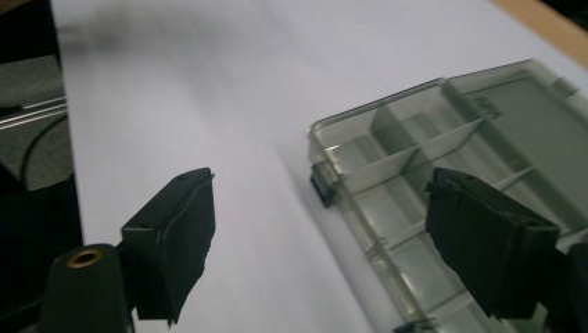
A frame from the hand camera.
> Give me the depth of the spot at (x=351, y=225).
~8.7 inches
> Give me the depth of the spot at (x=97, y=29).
~13.2 inches
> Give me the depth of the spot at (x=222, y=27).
~13.5 inches
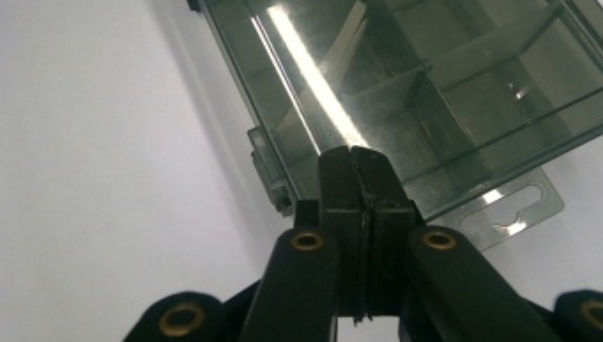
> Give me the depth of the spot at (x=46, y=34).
~8.1 inches
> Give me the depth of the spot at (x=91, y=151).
~7.4 inches
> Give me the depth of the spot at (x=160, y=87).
~7.6 inches
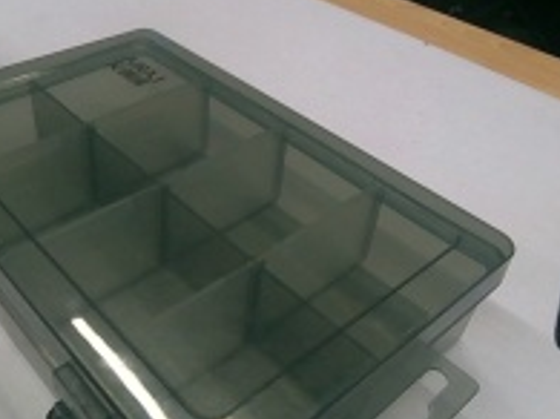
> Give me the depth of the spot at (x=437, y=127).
~13.7 inches
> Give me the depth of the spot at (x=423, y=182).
~12.1 inches
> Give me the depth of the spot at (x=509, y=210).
~11.7 inches
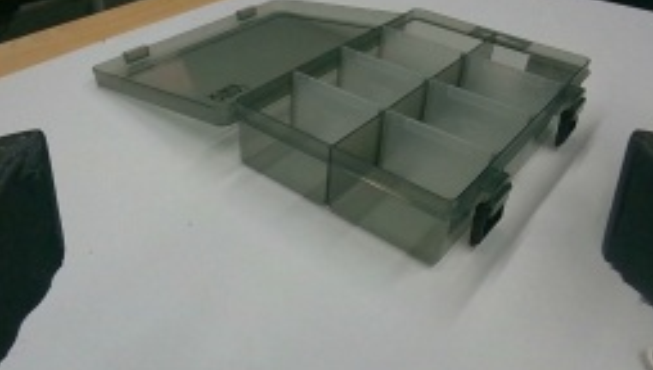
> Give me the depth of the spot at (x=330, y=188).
~11.2 inches
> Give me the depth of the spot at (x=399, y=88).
~13.5 inches
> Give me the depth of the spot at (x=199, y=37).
~17.9 inches
